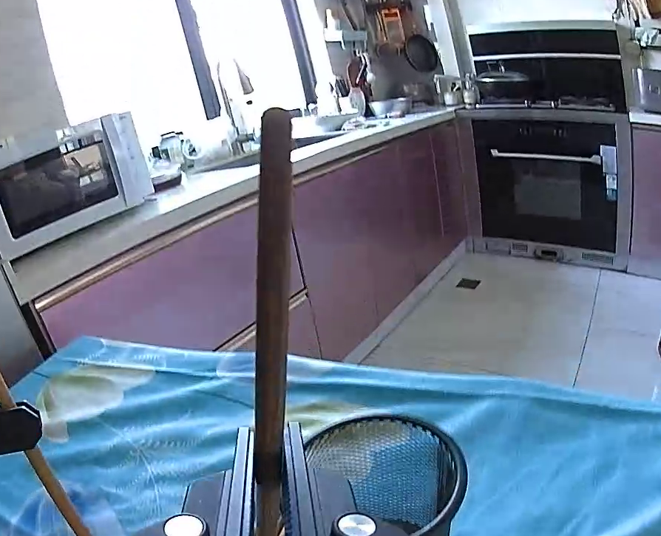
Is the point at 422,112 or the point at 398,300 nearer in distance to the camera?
the point at 398,300

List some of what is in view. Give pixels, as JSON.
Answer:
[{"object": "dark chopstick", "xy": [273, 291]}]

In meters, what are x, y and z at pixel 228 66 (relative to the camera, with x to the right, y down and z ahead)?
(-0.345, -0.745, 1.516)

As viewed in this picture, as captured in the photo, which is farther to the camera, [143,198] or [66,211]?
[143,198]

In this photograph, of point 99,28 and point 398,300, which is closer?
point 99,28

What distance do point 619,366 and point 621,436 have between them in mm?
1399

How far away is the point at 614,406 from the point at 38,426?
397mm

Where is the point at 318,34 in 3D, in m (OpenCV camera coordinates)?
(-0.025, -1.278, 2.244)

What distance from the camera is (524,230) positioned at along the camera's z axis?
2272mm

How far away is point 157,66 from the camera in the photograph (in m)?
1.622

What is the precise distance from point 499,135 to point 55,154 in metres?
1.983

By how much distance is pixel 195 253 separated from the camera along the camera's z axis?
101.5 cm

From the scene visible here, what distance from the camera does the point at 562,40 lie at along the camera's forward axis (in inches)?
80.81

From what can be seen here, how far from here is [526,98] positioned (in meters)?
2.145

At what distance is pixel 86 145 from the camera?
91.8cm

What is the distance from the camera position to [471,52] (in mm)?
2442

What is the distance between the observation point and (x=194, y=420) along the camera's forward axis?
39.6 cm

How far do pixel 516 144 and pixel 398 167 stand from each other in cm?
76.7
